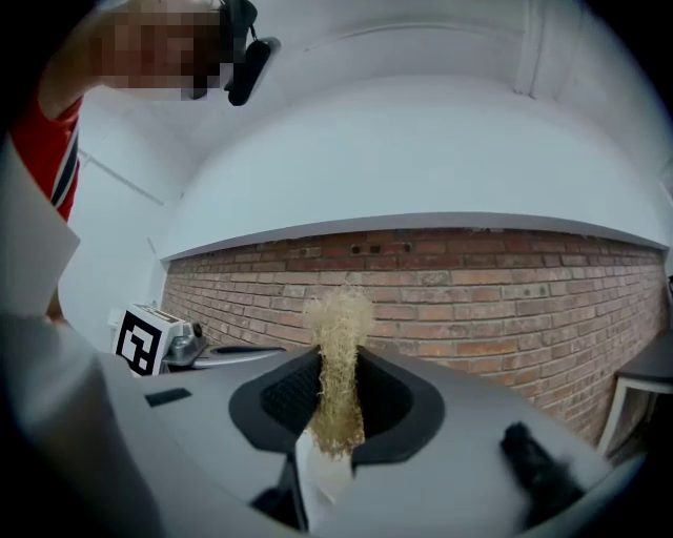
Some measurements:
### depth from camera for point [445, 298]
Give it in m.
0.471 m

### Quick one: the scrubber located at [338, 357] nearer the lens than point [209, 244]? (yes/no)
yes

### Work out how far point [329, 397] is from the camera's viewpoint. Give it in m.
0.094 m

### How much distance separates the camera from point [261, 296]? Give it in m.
0.728 m

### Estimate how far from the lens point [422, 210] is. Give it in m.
0.439 m

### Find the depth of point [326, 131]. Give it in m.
0.758 m

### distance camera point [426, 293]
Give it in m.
0.498 m

